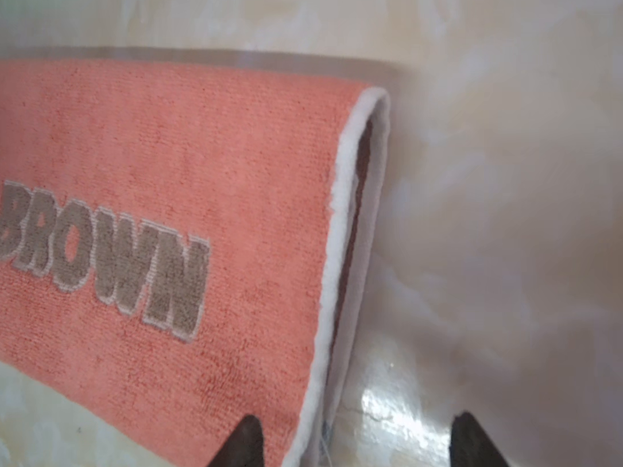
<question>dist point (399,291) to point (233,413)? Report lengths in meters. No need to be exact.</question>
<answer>My estimate is 0.07 meters.</answer>
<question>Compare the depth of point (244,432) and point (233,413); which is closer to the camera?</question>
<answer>Point (244,432) is closest.</answer>
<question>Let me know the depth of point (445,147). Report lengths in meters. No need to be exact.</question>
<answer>Close to 0.12 meters.</answer>
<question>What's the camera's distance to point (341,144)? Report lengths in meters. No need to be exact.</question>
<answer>The depth is 0.11 meters.</answer>
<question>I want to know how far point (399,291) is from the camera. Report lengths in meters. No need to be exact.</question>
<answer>Somewhere near 0.13 meters.</answer>
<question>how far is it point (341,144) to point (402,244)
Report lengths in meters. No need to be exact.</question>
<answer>Just about 0.04 meters.</answer>
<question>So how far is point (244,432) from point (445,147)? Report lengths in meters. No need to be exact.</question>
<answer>About 0.09 meters.</answer>
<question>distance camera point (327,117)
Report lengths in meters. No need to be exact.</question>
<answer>Its depth is about 0.11 meters.</answer>
